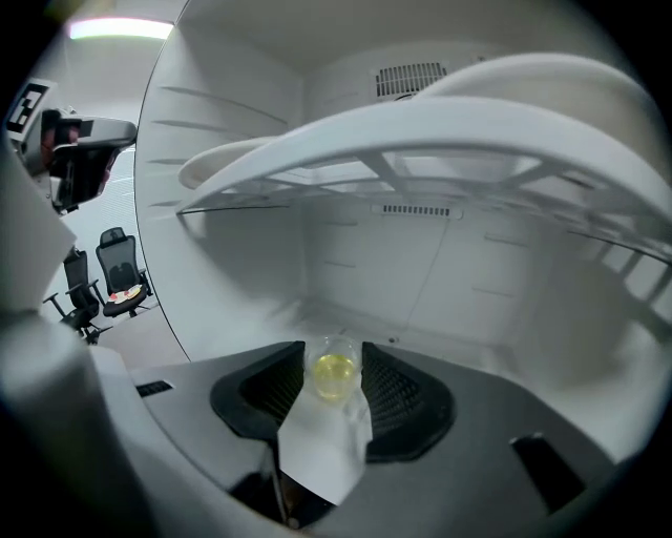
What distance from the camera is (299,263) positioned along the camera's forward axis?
0.27 m

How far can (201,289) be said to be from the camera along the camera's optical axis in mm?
147

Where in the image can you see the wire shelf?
(420, 138)

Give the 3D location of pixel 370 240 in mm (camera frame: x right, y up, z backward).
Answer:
(44, 33, -205)

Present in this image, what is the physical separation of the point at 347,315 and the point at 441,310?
140 millimetres

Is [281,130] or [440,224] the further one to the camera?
[281,130]

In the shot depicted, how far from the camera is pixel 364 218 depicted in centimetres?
20.0

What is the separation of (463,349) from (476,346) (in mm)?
19

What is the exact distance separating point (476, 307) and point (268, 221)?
11.74 inches

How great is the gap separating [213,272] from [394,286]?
227mm

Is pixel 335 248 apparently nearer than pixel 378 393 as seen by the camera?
No

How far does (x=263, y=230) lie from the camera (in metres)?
0.21

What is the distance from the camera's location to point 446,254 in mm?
161

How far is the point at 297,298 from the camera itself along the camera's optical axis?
0.28 meters

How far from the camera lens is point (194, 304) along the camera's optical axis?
0.464 feet

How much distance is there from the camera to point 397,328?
21.5 cm

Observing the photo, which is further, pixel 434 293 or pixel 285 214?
pixel 285 214

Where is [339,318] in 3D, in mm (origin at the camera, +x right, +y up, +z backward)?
(5, -85, -244)
